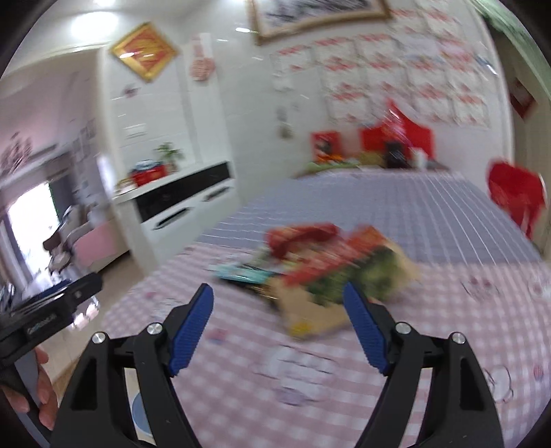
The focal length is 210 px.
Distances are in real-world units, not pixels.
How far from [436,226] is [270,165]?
4.274 ft

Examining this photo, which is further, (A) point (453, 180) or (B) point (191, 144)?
(B) point (191, 144)

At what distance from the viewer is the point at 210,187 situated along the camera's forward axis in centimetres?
145.7

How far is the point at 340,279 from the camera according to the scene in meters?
0.23

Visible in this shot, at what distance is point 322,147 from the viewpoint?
119.1 cm

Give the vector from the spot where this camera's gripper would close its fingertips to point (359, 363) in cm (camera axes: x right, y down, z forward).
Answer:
(8.0, 9.4, 3.8)

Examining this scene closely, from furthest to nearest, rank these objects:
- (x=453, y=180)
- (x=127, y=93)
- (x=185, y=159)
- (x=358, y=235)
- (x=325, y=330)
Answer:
(x=185, y=159)
(x=127, y=93)
(x=453, y=180)
(x=358, y=235)
(x=325, y=330)

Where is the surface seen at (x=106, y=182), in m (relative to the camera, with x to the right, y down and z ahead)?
(-1.294, -0.365, 1.186)

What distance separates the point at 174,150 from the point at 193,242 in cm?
117.9

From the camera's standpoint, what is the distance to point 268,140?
1.42 m

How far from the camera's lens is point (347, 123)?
1139 millimetres

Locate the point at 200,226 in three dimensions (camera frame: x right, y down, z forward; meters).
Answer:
(-0.521, -0.026, 1.386)

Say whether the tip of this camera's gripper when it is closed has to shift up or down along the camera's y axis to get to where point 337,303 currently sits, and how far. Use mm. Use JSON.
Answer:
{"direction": "down", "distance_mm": 43}

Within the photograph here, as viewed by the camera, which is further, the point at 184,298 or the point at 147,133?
the point at 147,133

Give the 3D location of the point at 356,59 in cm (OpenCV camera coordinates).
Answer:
(48.5, -104.1, 90.7)

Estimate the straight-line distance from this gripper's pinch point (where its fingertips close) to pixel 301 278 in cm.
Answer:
11.6

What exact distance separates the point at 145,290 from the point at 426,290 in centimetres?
47.5

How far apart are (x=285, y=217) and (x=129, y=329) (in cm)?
44.0

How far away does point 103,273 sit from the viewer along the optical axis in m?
2.04

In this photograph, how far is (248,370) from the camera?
0.18m

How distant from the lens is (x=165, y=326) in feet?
0.24

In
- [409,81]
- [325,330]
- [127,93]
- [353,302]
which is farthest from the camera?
[127,93]

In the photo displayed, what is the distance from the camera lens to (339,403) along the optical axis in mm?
135

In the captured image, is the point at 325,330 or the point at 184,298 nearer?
the point at 325,330

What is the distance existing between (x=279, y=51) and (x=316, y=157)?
82.3 centimetres

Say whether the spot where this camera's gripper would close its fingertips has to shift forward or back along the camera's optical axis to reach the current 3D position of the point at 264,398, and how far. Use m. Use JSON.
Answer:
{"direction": "forward", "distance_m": 0.024}

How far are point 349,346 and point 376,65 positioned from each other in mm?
1401
